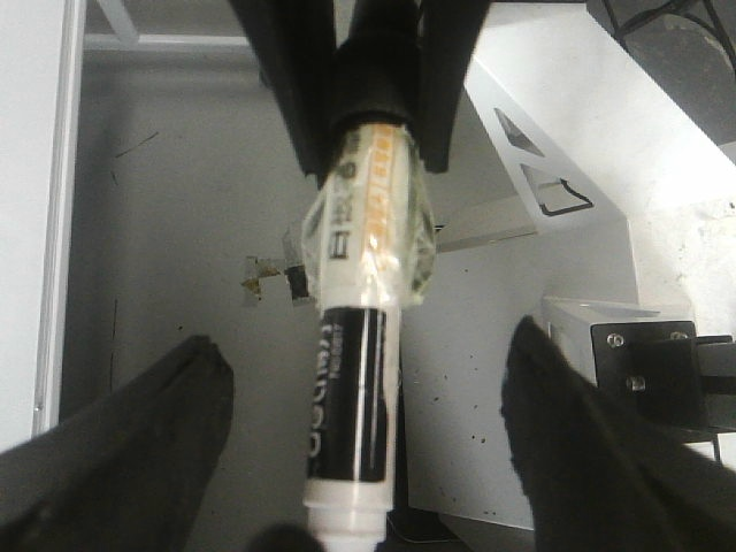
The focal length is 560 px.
**Question:** The surface at (346,70) and the surface at (138,76): which is further from the camera?
**Answer:** The surface at (138,76)

**Question:** What depth would a depth sensor at the camera report for the surface at (579,199)? No need to be exact.
**Answer:** Roughly 52 centimeters

**Question:** What's the distance to the surface at (1,152) from the camera position? No need to be exact.
**Answer:** Roughly 38 centimeters

**Question:** Report the point-to-point distance between the surface at (1,152) and the surface at (138,76). No need to be exact.
**Answer:** Roughly 86 centimeters

**Question:** Please tell me the depth of the surface at (289,167) as seen from the camera. No need to be exact.
**Answer:** Roughly 115 centimeters

**Question:** Distance from camera to the surface at (277,520): does it exceed 60 centimeters?
**Answer:** Yes

**Question:** What is the distance between the camera and the surface at (254,232)? No need to be exact.
**Answer:** Roughly 111 centimeters

